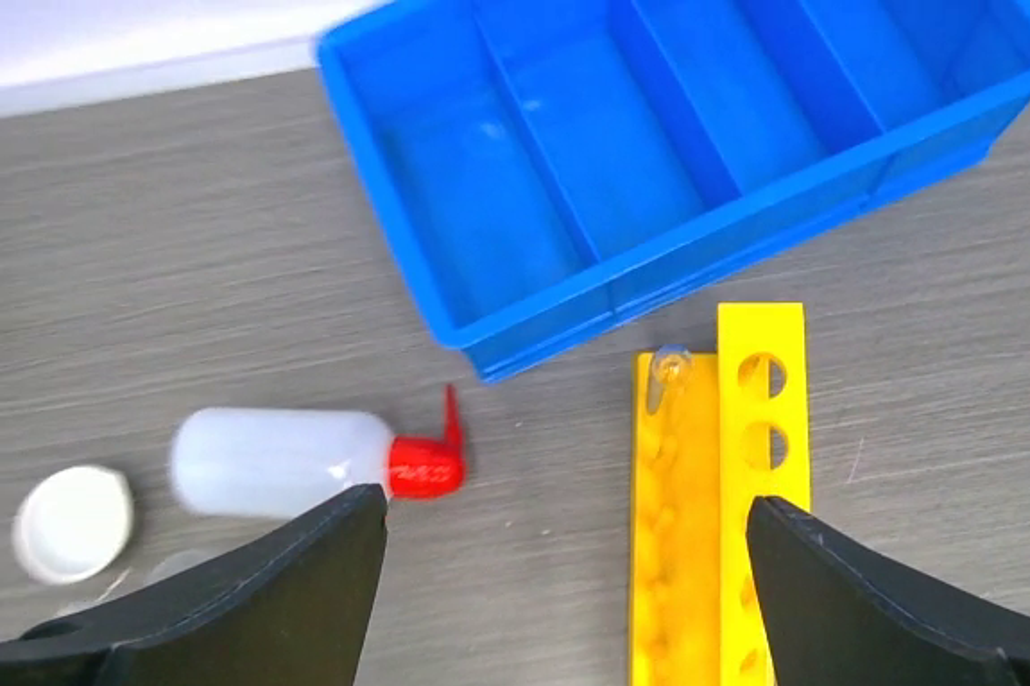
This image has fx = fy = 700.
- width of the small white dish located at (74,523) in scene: 68mm
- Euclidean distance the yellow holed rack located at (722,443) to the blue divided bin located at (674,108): 212mm
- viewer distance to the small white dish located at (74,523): 399mm
